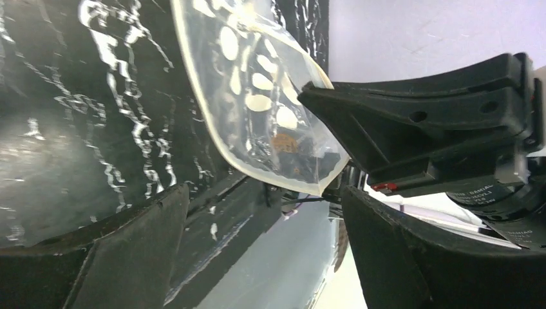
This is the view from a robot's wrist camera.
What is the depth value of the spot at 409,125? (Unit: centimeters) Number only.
17
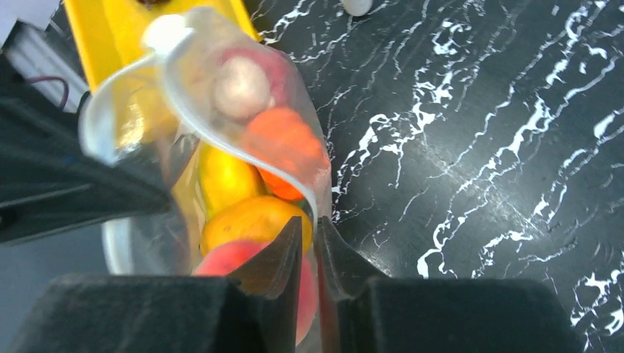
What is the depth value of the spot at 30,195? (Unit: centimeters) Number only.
14
